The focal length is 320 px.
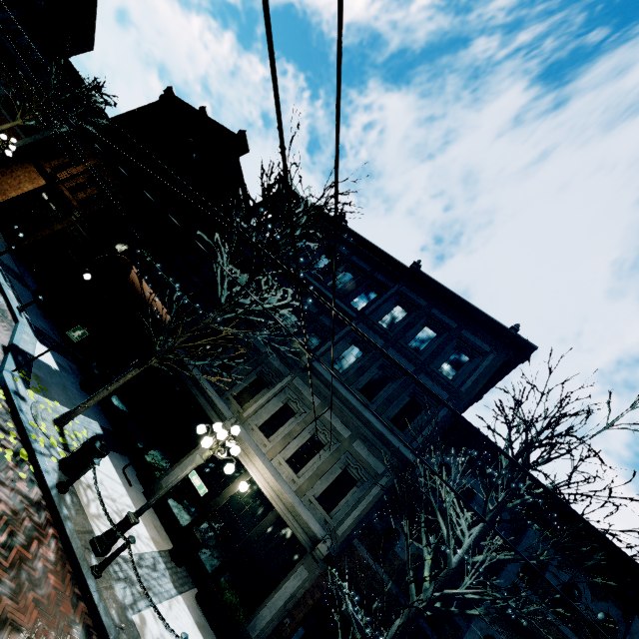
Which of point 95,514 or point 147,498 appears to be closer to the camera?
point 95,514

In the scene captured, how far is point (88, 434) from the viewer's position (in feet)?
33.5

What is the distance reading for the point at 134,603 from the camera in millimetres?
6660

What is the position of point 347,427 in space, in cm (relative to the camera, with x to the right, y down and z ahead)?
(105, 398, 1175)

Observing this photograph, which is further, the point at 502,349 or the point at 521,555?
the point at 502,349

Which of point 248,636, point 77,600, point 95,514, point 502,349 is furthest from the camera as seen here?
point 502,349

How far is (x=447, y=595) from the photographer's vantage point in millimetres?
6008

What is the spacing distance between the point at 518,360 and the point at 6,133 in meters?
33.7

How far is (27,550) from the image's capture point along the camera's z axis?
550 centimetres

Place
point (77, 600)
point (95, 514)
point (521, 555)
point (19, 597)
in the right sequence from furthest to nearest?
point (95, 514), point (77, 600), point (19, 597), point (521, 555)

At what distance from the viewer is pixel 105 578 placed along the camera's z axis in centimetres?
643

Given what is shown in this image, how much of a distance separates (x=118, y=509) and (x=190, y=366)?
563cm

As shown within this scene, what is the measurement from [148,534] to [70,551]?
336cm

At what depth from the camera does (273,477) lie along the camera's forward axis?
419 inches

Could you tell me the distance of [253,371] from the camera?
13.6 meters

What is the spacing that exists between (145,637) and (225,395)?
7.44 metres

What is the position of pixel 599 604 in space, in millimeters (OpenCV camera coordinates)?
(8088, 8232, 9227)

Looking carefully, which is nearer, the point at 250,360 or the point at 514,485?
the point at 514,485

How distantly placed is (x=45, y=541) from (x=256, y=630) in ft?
20.6

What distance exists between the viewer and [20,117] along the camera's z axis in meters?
19.3

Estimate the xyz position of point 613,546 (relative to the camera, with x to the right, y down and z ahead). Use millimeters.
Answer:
(1604, 1239, 1743)

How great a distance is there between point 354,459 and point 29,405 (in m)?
9.71

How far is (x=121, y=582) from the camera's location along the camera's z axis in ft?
22.2
